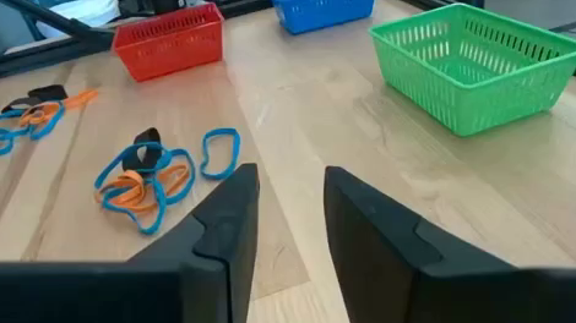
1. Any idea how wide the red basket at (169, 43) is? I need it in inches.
~5.4 in
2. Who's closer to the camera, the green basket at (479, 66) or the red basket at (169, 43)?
the green basket
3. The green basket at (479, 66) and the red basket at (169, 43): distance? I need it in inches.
~14.4 in
